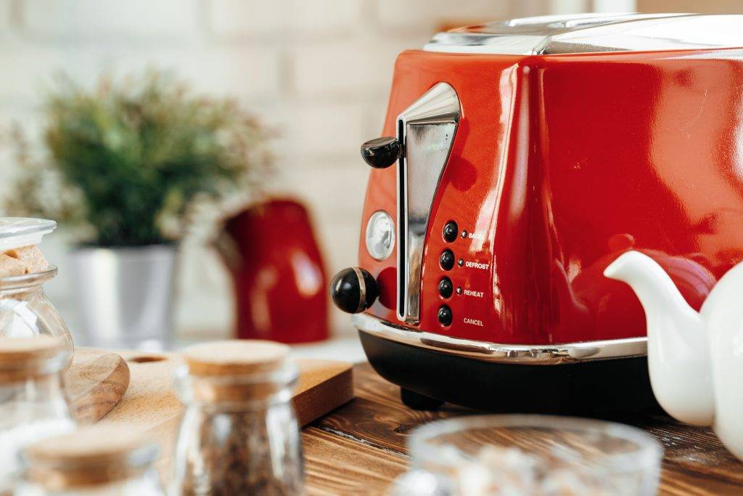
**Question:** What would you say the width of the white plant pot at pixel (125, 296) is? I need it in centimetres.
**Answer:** 8.7 centimetres

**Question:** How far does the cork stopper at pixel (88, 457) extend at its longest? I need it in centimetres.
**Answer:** 5.1 centimetres

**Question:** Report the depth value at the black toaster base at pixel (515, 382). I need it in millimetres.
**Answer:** 744 millimetres

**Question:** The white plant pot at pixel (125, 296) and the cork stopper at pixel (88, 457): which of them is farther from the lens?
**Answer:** the white plant pot

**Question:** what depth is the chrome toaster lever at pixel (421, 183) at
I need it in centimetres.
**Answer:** 78.0 centimetres

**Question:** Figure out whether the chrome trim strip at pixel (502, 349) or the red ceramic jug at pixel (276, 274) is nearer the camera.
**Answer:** the chrome trim strip

